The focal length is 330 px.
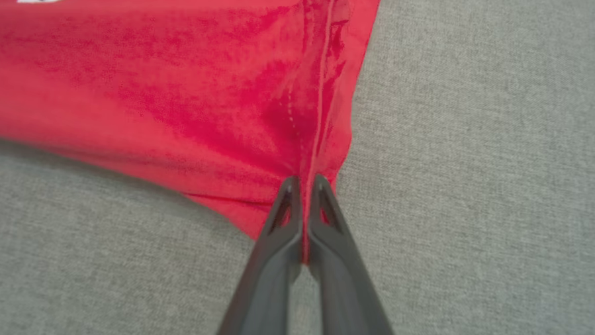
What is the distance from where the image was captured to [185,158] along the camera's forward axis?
0.441 ft

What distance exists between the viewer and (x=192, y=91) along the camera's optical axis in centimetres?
14.6

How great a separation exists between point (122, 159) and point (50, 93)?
0.05 meters

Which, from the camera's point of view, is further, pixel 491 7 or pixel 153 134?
pixel 491 7

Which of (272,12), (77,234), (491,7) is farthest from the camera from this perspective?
(491,7)

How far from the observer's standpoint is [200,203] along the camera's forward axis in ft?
0.44

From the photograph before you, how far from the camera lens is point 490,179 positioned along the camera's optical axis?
14.8 centimetres

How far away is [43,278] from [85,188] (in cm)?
3.8

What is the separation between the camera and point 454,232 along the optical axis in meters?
0.14

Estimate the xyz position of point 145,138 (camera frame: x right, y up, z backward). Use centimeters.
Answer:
(-6.5, 1.2, -13.7)

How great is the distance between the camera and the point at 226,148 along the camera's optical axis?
137mm

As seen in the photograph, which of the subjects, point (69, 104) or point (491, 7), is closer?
point (69, 104)

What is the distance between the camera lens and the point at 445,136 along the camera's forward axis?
153 mm

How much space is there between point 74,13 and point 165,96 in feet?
0.20

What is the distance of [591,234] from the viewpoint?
0.470 ft

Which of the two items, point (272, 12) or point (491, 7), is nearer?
point (272, 12)

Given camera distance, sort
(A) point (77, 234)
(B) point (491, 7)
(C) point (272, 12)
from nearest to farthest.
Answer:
(A) point (77, 234), (C) point (272, 12), (B) point (491, 7)

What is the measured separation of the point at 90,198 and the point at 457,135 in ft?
0.54

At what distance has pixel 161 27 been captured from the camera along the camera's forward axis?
0.501 ft

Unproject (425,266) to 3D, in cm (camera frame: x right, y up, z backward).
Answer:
(5.2, -4.0, -13.4)

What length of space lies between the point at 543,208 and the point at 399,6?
0.414 feet

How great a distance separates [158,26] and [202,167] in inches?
2.97

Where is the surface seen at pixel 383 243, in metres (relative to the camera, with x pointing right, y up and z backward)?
(0.035, -0.031, -0.136)
